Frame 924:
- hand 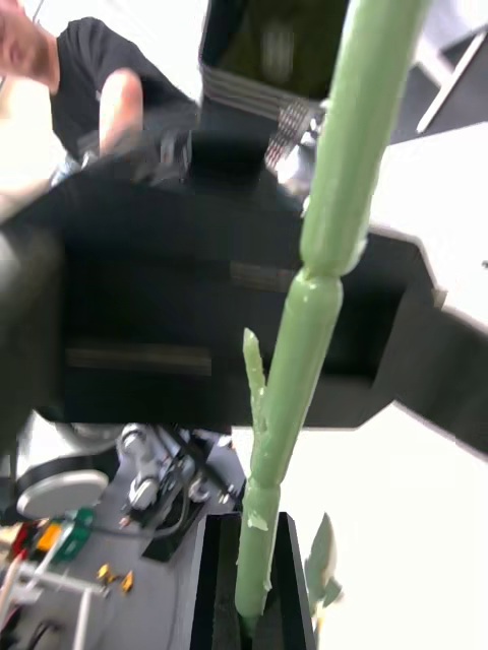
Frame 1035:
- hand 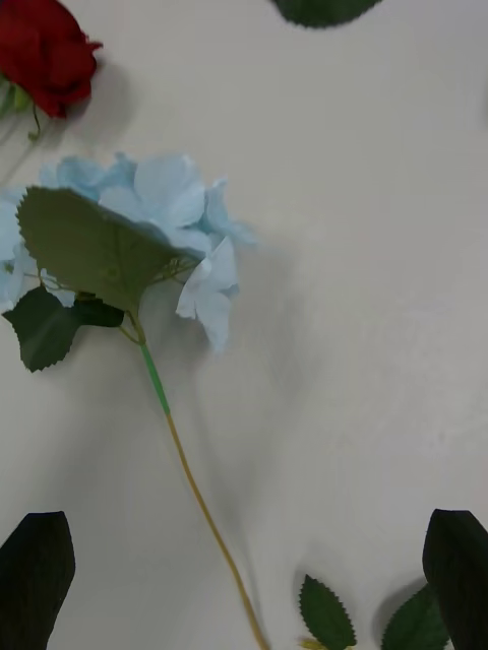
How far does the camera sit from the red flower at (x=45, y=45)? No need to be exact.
26 centimetres.
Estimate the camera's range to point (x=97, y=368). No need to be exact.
28 centimetres.
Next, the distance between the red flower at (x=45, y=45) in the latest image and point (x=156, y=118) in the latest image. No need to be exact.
8 centimetres.
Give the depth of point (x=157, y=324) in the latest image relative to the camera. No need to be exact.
28 centimetres.
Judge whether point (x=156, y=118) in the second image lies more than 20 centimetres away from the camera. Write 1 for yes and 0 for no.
1
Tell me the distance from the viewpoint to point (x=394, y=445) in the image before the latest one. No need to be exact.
49 centimetres.
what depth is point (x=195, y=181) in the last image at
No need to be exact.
21 centimetres.
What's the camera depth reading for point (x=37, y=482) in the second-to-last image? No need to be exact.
35 centimetres.
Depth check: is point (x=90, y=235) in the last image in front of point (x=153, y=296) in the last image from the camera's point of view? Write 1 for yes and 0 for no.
1
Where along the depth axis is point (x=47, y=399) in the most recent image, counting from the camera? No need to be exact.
29 centimetres.
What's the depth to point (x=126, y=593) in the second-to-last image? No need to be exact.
282 centimetres.
